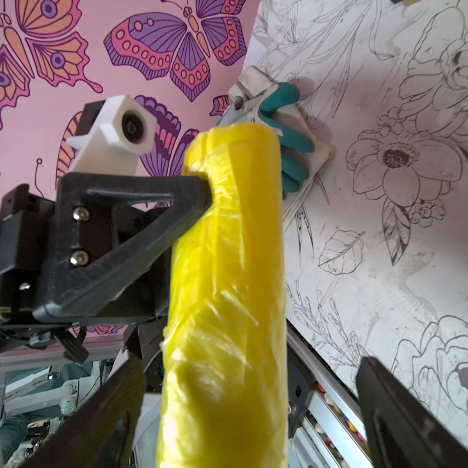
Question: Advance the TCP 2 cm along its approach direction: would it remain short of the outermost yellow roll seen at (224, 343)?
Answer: no

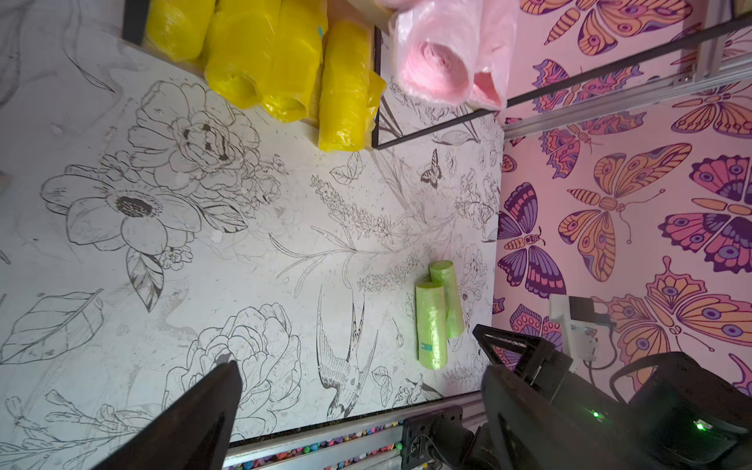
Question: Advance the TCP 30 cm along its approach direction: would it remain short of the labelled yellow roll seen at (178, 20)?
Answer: no

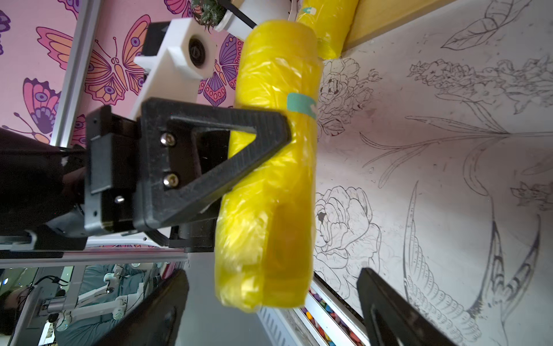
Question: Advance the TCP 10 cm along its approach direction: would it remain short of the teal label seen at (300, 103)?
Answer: no

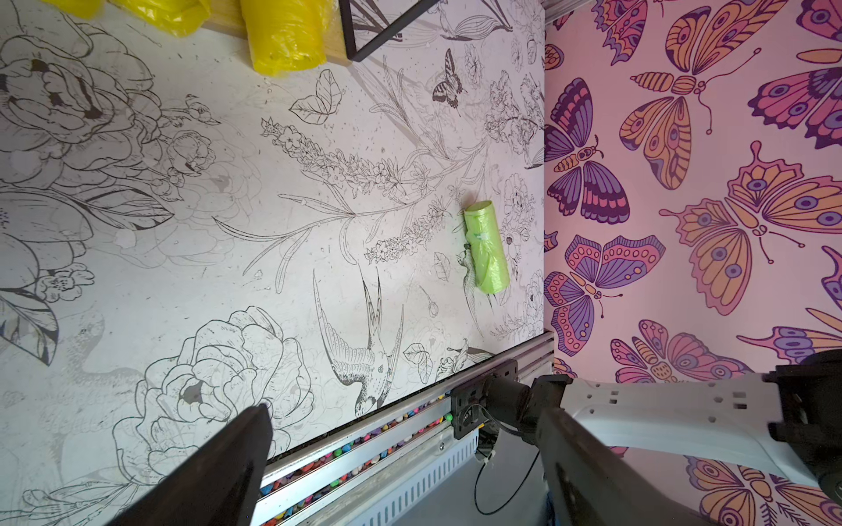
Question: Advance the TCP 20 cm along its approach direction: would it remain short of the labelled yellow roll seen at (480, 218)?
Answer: yes

